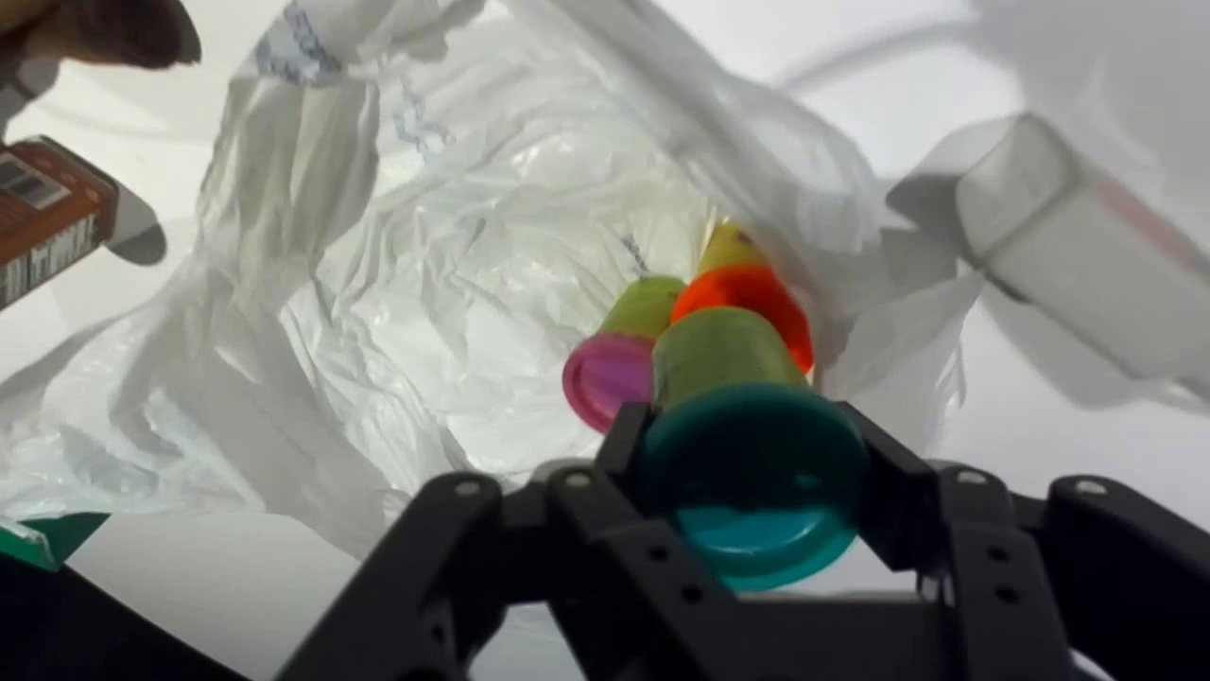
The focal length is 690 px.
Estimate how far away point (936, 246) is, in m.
0.26
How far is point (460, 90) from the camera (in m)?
0.25
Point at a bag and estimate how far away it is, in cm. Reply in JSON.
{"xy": [489, 157], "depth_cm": 26.7}
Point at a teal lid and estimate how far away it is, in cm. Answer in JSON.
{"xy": [753, 460], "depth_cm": 14.0}
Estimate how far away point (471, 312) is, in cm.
32.1
